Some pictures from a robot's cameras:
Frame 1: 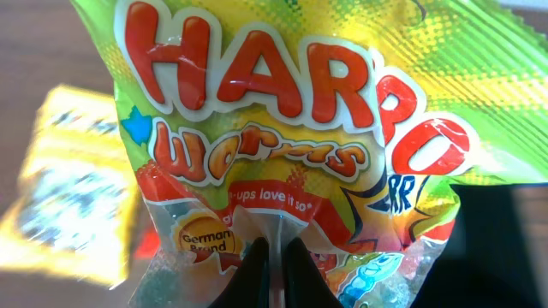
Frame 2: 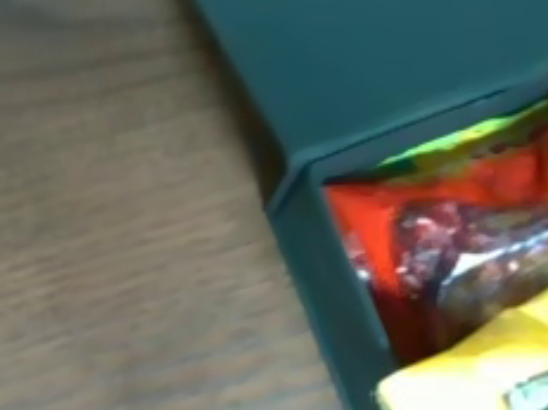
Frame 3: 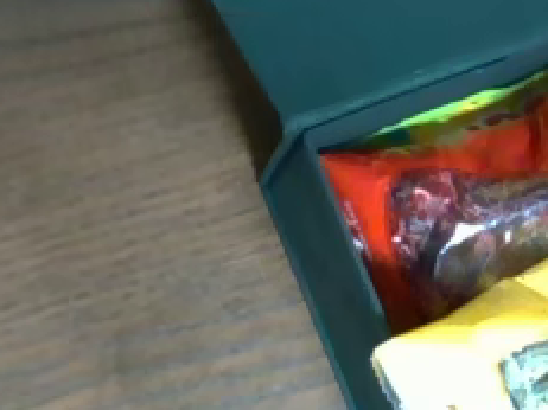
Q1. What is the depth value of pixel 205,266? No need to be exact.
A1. 31 cm.

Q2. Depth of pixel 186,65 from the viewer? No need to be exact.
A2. 33 cm.

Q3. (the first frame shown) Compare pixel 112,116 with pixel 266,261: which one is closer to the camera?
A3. Pixel 266,261.

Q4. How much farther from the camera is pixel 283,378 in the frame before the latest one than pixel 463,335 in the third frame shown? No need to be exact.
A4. 8 cm.

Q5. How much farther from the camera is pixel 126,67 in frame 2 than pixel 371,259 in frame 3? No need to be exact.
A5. 6 cm.

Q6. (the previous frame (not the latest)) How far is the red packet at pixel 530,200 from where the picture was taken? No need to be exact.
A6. 29 cm.

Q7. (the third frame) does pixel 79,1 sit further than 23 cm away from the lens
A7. Yes.

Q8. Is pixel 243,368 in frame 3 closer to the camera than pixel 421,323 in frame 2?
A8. No.

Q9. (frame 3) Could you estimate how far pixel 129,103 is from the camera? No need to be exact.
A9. 32 cm.

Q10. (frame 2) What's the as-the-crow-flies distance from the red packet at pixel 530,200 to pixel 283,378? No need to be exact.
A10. 12 cm.

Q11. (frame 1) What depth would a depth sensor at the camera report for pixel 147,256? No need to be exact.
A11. 27 cm.

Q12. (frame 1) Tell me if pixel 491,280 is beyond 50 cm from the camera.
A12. No.

